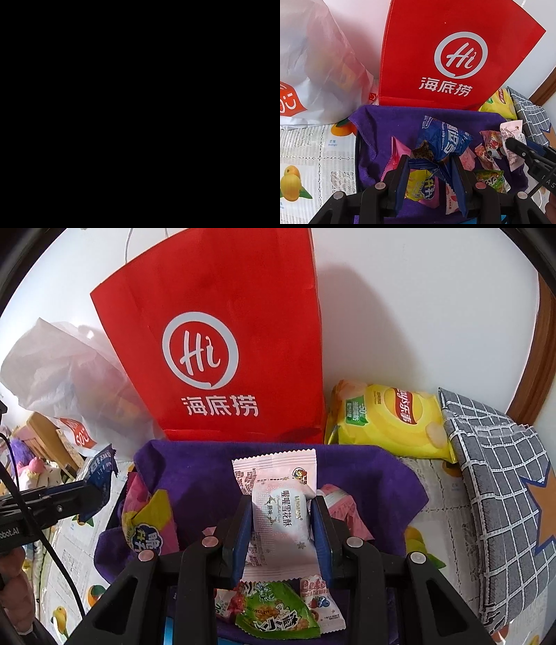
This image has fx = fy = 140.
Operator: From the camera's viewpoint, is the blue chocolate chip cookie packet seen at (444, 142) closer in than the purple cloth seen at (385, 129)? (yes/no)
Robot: yes
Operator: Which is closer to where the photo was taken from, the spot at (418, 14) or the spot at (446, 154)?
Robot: the spot at (446, 154)
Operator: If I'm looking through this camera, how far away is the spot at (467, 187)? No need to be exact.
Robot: about 7cm
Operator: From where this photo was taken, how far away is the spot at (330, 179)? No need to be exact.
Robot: about 18cm
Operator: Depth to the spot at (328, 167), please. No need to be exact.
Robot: about 19cm
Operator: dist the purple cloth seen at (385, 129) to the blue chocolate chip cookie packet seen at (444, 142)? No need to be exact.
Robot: about 17cm
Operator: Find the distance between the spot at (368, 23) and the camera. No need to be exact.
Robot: about 23cm
